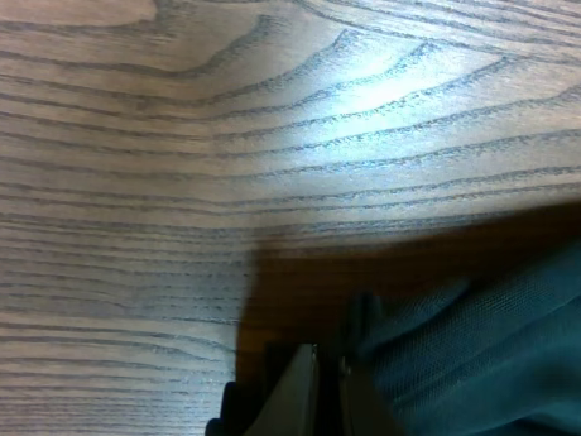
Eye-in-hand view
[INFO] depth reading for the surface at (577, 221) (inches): 6.7
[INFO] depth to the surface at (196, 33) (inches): 5.9
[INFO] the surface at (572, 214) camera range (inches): 6.7
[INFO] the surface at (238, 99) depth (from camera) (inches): 6.1
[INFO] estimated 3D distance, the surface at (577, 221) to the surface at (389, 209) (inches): 3.5
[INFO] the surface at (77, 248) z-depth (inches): 6.5
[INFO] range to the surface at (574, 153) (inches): 6.4
